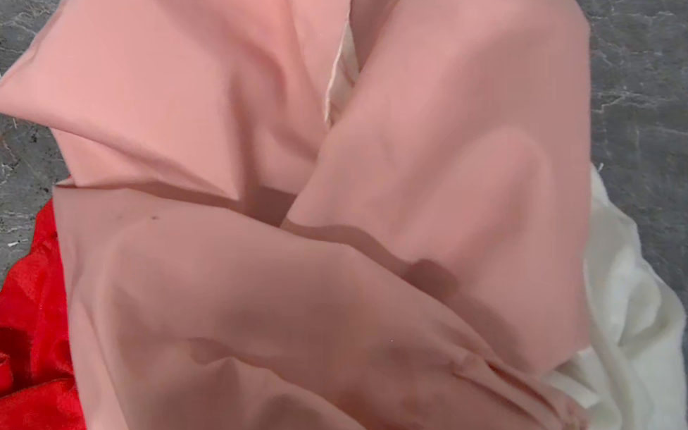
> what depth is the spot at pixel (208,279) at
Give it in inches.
6.0
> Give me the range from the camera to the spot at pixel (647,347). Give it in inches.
9.2
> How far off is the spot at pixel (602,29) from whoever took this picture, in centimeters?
37.0
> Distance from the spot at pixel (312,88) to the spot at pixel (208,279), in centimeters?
7.9
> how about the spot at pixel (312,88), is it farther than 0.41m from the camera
no
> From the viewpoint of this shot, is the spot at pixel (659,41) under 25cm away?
no
